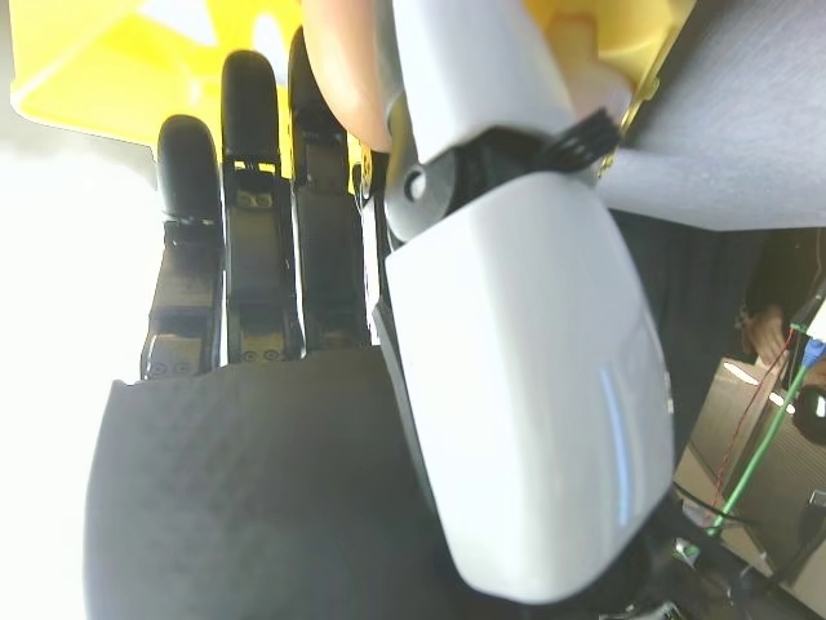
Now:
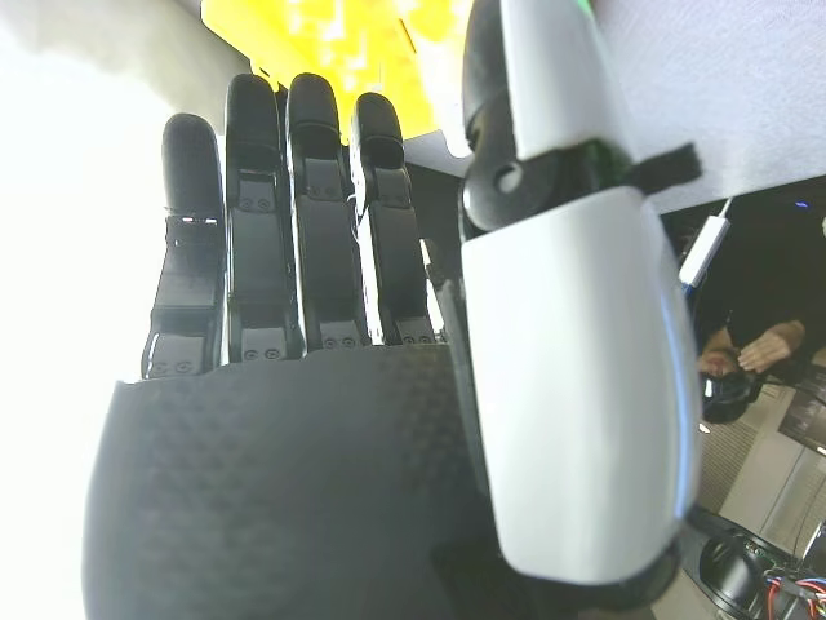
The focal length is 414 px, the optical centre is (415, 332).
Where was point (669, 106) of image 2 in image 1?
[772, 121]
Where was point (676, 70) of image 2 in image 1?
[798, 71]
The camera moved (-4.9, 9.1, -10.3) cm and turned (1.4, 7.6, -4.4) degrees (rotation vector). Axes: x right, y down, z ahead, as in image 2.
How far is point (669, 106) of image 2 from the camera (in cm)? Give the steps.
Same point in image 1: (772, 121)
Lens distortion: too large to triangulate
Depth ≈ 29.6 cm
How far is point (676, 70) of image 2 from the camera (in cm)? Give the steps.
Same point in image 1: (798, 71)
Lens distortion: too large to triangulate
Depth ≈ 25.0 cm
